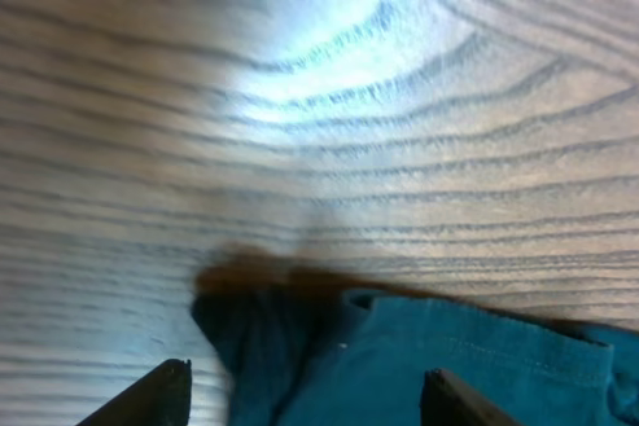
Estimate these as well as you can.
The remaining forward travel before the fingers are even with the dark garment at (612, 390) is 57 millimeters.
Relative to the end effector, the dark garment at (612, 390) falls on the right.
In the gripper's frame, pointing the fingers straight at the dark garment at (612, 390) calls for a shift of 127 millimeters right and 63 millimeters down.
